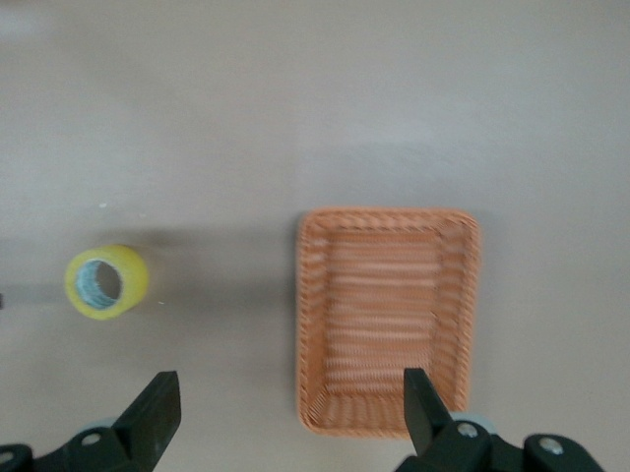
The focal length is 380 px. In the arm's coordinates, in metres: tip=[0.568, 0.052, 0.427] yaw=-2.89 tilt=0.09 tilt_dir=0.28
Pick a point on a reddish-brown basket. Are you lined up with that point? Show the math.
Reddish-brown basket: pixel (388, 274)
Going straight down, the gripper lands at: (333, 243)
Gap right in the image ≈ 0.084 m
Gap up in the image ≈ -0.048 m
Image right, in the arm's axes = (cos(yaw), sin(yaw)) = (cos(-2.89), sin(-2.89)) = (-0.969, -0.249)
Image up, in the arm's axes = (-sin(yaw), cos(yaw)) = (0.249, -0.969)
Move = gap right × image right + gap up × image up = 0.084 × (-0.969, -0.249) + (-0.048) × (0.249, -0.969) = (-0.093, 0.026) m
Goal = tip + move = (0.568, 0.052) + (-0.093, 0.026) = (0.475, 0.078) m
Distance to move = √((-0.093)² + 0.026²) = 0.097 m
Lined up (within 0.02 m)? 0.097 ≥ 0.02, so no
